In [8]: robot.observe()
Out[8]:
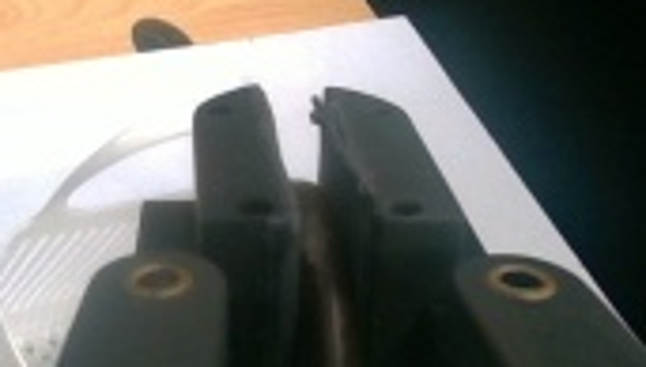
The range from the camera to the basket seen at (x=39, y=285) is 31.6 cm.
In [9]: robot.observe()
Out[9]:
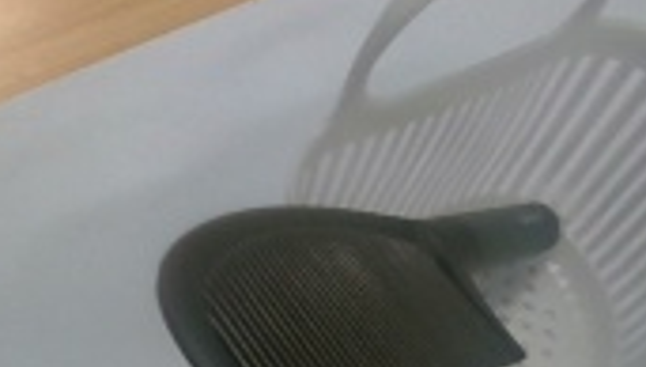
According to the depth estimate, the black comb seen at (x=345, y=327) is 15.1 cm from the camera.
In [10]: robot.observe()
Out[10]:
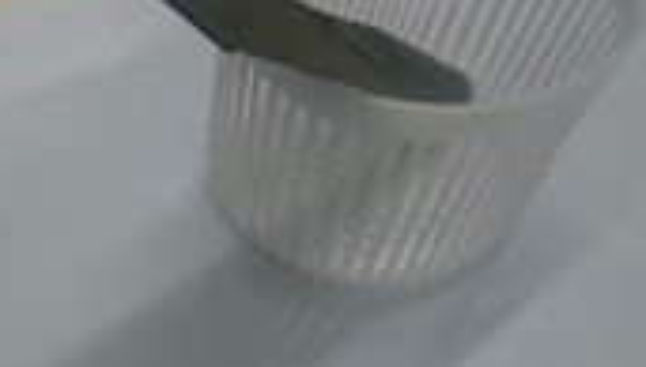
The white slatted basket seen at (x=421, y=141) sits 22.0 cm from the camera.
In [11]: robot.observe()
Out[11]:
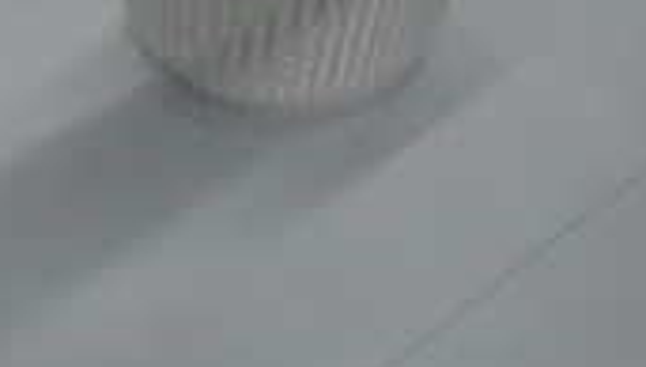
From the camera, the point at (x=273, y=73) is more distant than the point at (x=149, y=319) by 4.0 cm.
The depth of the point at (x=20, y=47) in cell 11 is 29.9 cm.
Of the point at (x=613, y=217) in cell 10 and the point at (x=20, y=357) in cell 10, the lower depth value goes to the point at (x=20, y=357) in cell 10.
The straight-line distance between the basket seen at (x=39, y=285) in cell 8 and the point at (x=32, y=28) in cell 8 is 20.8 cm.
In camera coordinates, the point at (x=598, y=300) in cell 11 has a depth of 27.7 cm.
